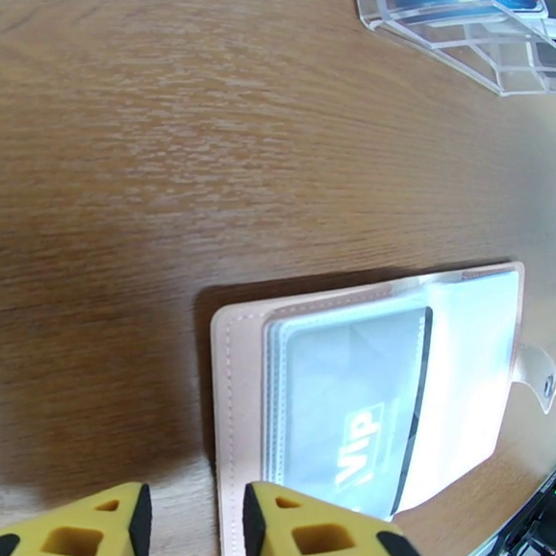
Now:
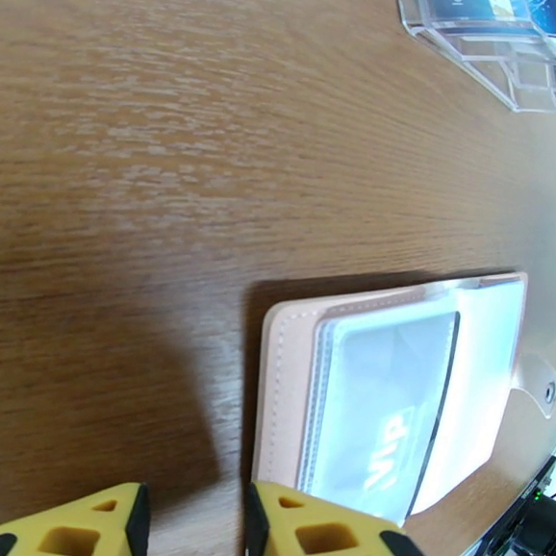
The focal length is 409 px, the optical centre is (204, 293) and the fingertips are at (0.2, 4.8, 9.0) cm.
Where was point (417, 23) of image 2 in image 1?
[376, 16]
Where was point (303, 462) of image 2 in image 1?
[265, 455]
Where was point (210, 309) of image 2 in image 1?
[161, 313]
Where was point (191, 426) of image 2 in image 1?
[154, 419]
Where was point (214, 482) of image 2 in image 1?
[181, 471]
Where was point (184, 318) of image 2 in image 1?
[137, 323]
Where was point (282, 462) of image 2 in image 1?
[244, 453]
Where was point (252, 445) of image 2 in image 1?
[213, 438]
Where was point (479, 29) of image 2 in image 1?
[442, 14]
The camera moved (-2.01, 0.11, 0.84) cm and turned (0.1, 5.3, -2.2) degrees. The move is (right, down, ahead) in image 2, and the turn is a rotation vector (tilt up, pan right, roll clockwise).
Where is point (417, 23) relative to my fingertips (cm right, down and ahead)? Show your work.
In image 1: (376, 16)
Lens distortion: too large to triangulate
Depth by eye ≈ 9.3 cm
Right of the camera ≈ 7.0 cm
Down from the camera ≈ -8.8 cm
Offset = (right, down, depth) − fingertips = (7.0, -8.8, 9.3) − (0.2, 4.8, 9.0) = (6.8, -13.6, 0.3) cm
Would closing now pinch that exact spot? no
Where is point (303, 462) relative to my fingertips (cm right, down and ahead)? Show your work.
In image 1: (265, 455)
Lens distortion: small
Without the rotation = (265, 455) rotated by (-0.1, -5.3, 2.2) degrees = (221, 456)
Parallax in x = 221 − 303 = -82 px
Pixels from centre = 221 − 204 = 17 px
Depth = (focal length × move right − pixels from centre × move ahead) ÷ parallax = (409 × (-2.01) − 17 × 0.84) ÷ (-82) = (-822.09 − 14.28) ÷ (-82) = -836.37 ÷ (-82) = 10.2 cm
Right of the camera ≈ 2.7 cm
Down from the camera ≈ 4.6 cm
Offset = (right, down, depth) − fingertips = (2.7, 4.6, 10.2) − (0.2, 4.8, 9.0) = (2.5, -0.2, 1.2) cm
Would closing now pinch that exact spot? maybe
